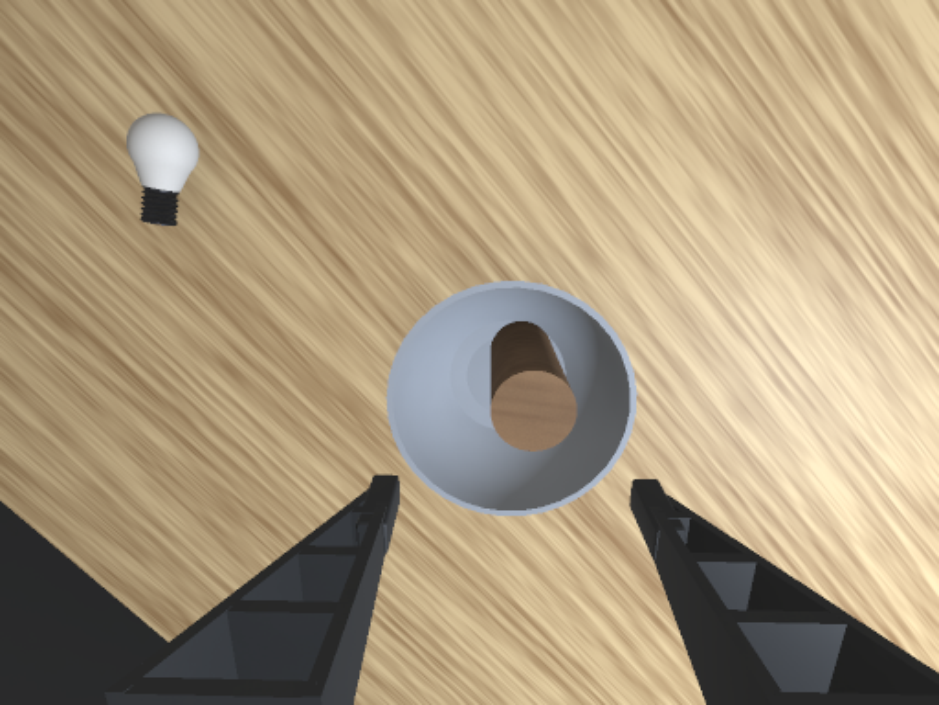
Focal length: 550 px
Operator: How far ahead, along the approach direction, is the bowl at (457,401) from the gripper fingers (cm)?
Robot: 14.9 cm
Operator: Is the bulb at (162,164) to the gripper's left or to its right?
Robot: left
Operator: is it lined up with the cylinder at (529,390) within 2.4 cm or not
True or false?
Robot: true
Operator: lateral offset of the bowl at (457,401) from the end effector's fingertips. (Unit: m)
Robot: 0.022 m left
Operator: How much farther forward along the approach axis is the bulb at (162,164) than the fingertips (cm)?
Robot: 13.7 cm
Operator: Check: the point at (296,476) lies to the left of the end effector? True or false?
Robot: true
